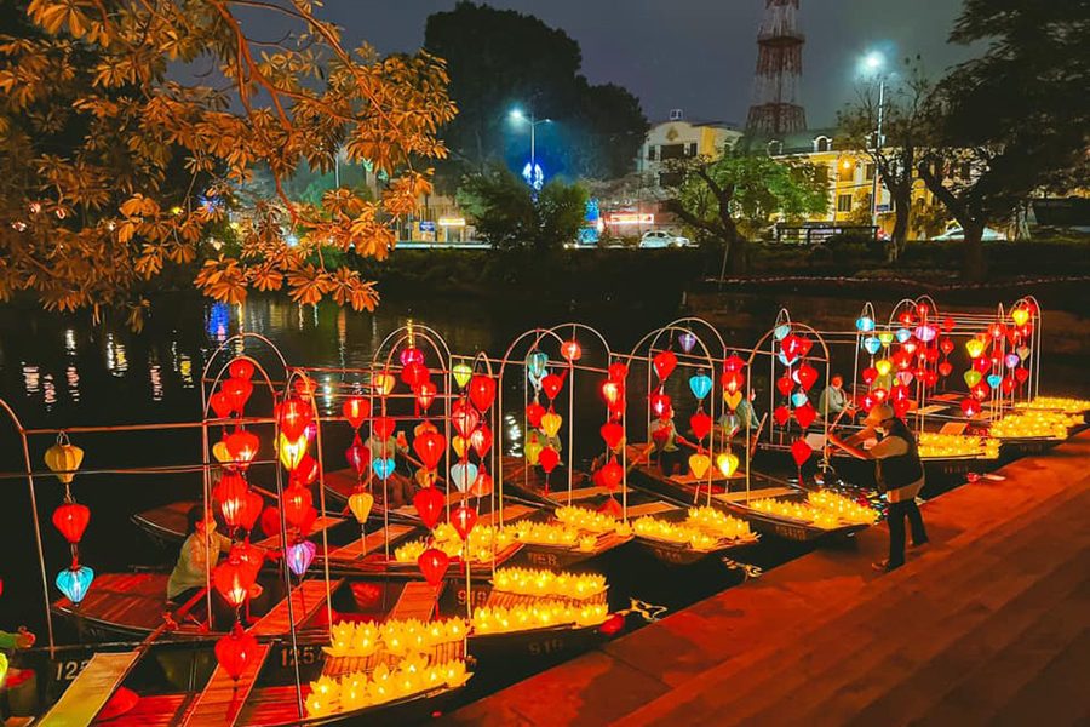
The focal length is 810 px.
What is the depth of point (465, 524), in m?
6.805
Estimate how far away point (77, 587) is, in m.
6.137
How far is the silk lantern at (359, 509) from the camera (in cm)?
771.9
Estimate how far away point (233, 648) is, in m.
5.438
